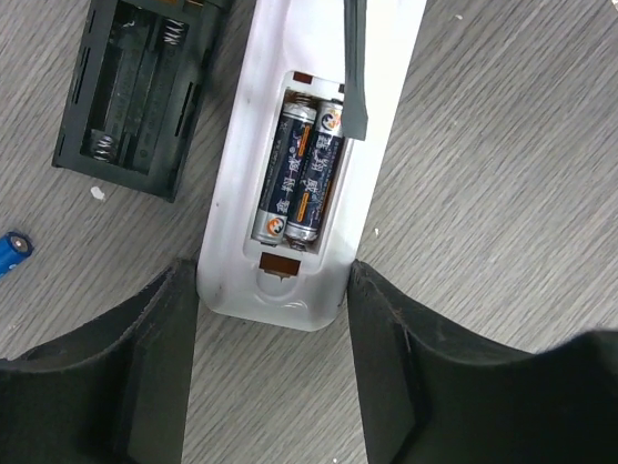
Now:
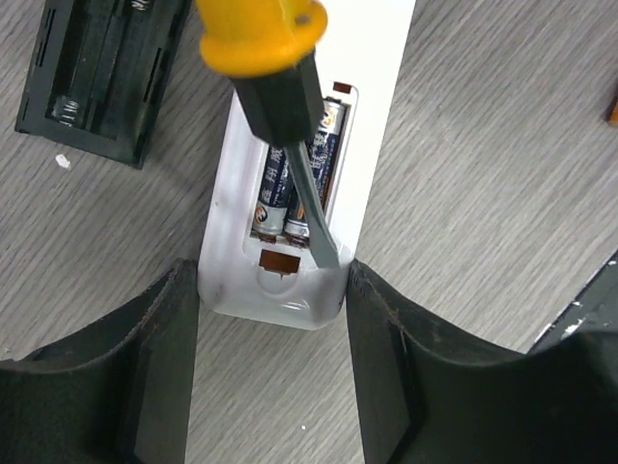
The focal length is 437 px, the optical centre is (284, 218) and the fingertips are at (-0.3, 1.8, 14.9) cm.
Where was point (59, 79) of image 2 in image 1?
[94, 115]
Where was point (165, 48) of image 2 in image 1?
[197, 82]
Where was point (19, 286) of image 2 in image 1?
[56, 314]
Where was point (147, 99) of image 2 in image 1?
[178, 133]
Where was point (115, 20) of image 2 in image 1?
[148, 55]
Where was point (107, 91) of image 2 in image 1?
[140, 125]
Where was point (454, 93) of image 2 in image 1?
[498, 119]
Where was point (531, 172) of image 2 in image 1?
[583, 200]
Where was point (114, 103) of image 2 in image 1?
[147, 137]
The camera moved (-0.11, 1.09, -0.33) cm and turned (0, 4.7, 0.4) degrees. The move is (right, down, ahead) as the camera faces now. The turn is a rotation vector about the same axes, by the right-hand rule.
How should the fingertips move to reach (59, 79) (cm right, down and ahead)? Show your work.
Same point in image 1: (94, 115)
Lens distortion: small
Corrected for the turn = (94, 115) rotated by (0, -4.7, -0.4) degrees = (49, 112)
Parallax in y = 112 - 79 = 33 px
Pixels from centre = 112 - 218 = -106 px
Depth = (focal length · move down - pixels from centre · move ahead) / parallax = (437 · 1.09 - (-106) · (-0.33)) / 33 = (476.33 - 34.98) / 33 = 441.35 / 33 = 13.4 cm
Right of the camera = (x - centre x) · depth / focal length = (59 - 284) · 13.4 / 437 = -6.9 cm
Down from the camera = (y - centre y) · depth / focal length = (79 - 218) · 13.4 / 437 = -4.3 cm
Offset = (right, down, depth) - fingertips = (-6.9, -4.3, 13.4) - (-0.3, 1.8, 14.9) = (-6.6, -6.1, -1.5) cm
Between the fingers? no
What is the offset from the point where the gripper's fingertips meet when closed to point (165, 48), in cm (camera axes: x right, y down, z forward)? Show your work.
Same point in image 1: (197, 82)
Lens distortion: small
Corrected for the turn = (197, 82) rotated by (0, -4.7, -0.4) degrees = (158, 80)
Parallax in y = 80 - 48 = 32 px
Pixels from centre = 80 - 218 = -138 px
Depth = (focal length · move down - pixels from centre · move ahead) / parallax = (437 · 1.09 - (-138) · (-0.33)) / 32 = (476.33 - 45.54) / 32 = 430.79 / 32 = 13.5 cm
Right of the camera = (x - centre x) · depth / focal length = (165 - 284) · 13.5 / 437 = -3.7 cm
Down from the camera = (y - centre y) · depth / focal length = (48 - 218) · 13.5 / 437 = -5.3 cm
Offset = (right, down, depth) - fingertips = (-3.7, -5.3, 13.5) - (-0.3, 1.8, 14.9) = (-3.4, -7.1, -1.4) cm
Between the fingers? no
